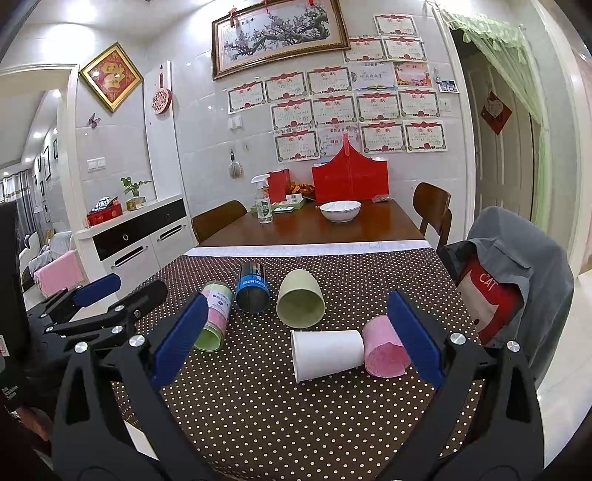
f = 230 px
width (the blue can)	61mm.
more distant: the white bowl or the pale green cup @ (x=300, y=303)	The white bowl.
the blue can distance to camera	415mm.
